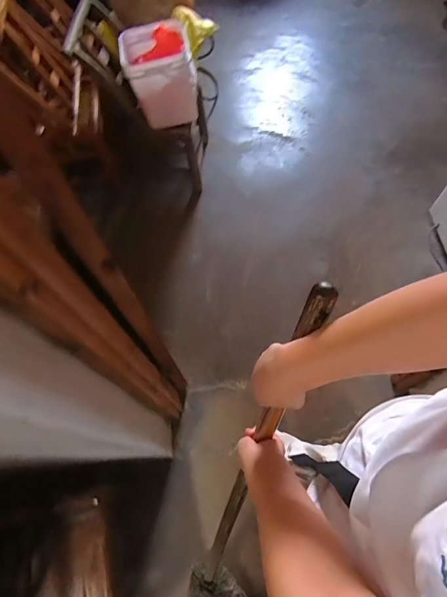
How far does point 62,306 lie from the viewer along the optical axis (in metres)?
0.475

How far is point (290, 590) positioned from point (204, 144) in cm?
188.5

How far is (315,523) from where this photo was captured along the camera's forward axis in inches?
14.94

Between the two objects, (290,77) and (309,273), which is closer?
(309,273)

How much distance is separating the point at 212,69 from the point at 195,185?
27.58 inches

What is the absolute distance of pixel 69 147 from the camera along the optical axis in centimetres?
154.2

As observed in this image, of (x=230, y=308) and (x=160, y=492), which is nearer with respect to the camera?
(x=160, y=492)

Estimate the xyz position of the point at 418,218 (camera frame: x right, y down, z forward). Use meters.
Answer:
(0.914, -0.373, 1.740)

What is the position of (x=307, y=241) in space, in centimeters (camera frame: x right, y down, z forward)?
(39.2, -26.6, 174.2)

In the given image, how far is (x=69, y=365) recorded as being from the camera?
555mm

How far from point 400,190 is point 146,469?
161.0cm

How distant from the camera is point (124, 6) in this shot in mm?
1589

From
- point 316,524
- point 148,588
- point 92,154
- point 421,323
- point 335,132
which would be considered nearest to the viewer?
point 421,323

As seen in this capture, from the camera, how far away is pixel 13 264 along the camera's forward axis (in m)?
0.379

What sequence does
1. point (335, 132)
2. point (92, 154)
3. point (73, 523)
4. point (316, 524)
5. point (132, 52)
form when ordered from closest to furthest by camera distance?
point (316, 524)
point (73, 523)
point (132, 52)
point (92, 154)
point (335, 132)

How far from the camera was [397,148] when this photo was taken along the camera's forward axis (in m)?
1.839

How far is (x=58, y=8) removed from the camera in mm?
1592

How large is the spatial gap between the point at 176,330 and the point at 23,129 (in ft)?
3.193

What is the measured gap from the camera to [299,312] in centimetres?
166.4

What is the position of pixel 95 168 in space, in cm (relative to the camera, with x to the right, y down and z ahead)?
(-58.9, -59.5, 170.7)

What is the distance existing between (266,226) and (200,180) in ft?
1.382

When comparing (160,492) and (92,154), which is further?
(92,154)
